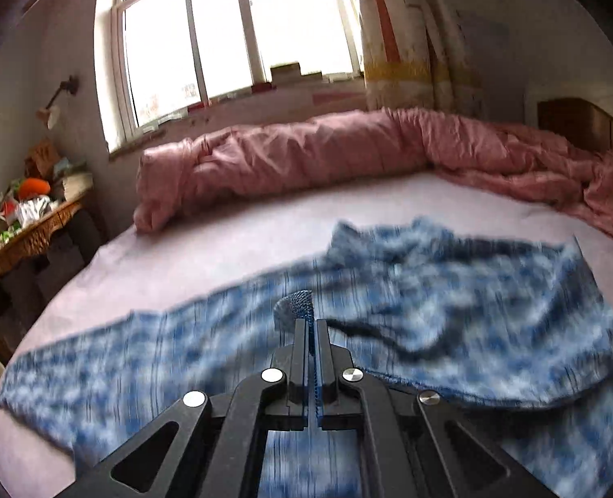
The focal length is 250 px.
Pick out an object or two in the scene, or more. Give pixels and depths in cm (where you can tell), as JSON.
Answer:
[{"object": "cluttered wooden side table", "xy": [38, 239]}, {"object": "pale pink bed sheet", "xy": [235, 242], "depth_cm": 45.9}, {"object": "rolled pink duvet", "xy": [348, 161], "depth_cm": 65.5}, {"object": "window", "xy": [226, 51]}, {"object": "blue plaid shirt", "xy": [449, 298], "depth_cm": 24.0}]

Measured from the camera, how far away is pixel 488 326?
195mm

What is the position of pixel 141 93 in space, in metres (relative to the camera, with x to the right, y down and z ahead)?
(-0.862, -0.834, 0.904)

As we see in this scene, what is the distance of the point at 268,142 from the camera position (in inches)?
26.34

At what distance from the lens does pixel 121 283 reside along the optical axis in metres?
0.396

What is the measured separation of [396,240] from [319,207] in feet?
0.791

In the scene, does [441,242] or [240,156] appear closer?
[441,242]

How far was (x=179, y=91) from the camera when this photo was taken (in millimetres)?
929

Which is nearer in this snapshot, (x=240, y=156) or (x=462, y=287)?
(x=462, y=287)

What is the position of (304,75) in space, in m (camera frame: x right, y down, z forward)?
(-0.006, -0.698, 0.828)

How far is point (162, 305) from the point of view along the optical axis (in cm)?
31.7

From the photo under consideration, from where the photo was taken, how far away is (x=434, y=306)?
0.777ft

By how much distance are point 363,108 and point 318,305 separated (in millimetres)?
892

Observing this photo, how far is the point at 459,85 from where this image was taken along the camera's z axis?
0.687 metres

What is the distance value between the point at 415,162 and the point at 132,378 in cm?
81.2

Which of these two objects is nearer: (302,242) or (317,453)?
(317,453)

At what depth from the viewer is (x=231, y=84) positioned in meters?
0.947
